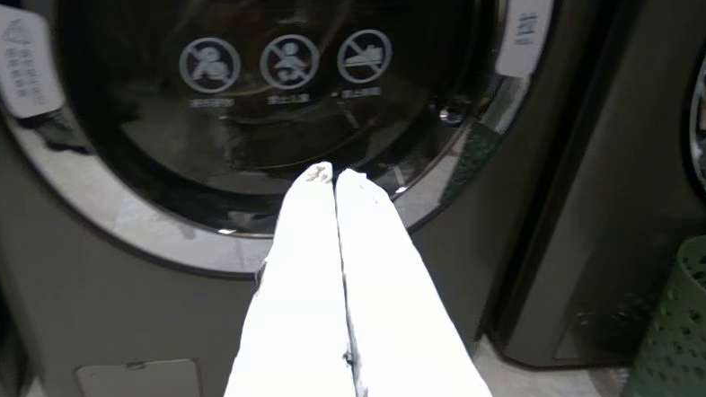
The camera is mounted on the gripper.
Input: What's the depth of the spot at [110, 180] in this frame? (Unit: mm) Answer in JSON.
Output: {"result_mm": 562}
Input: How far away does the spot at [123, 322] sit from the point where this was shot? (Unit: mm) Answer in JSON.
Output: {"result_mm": 689}
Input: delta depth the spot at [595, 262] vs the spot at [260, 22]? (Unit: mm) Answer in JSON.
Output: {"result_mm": 317}
